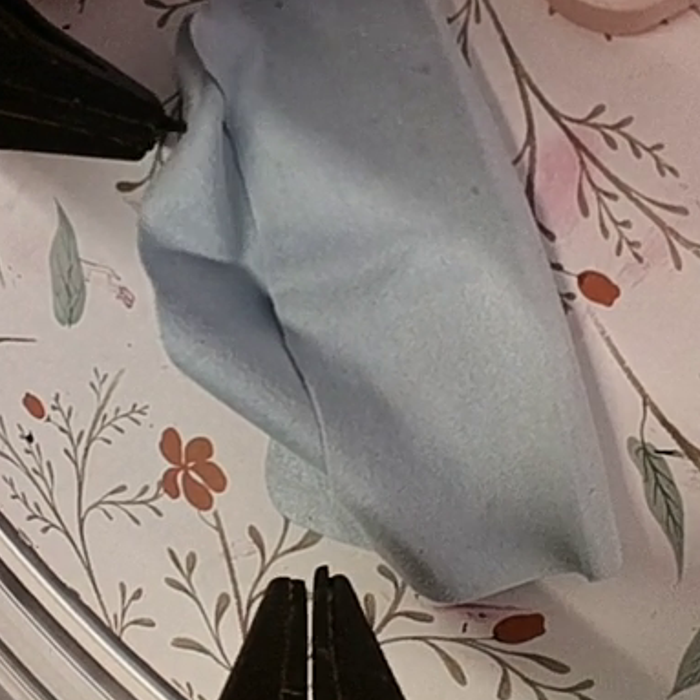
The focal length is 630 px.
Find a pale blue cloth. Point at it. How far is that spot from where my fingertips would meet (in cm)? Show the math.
Where the fingertips would meet: at (307, 600), depth: about 9.3 cm
Pale blue cloth: at (342, 253), depth: about 11.8 cm
Ahead = object depth - fingertip depth = 11.8 - 9.3 = 2.5 cm
Right of the fingertips: about 0.7 cm
Down from the fingertips: about -5.8 cm
Total distance = sqrt(ahead^2 + right^2 + down^2) = sqrt(2.5^2 + 0.7^2 + (-5.8)^2) = 6.4 cm
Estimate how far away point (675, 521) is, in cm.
9.8
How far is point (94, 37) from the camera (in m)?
0.146
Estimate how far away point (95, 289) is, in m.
0.144
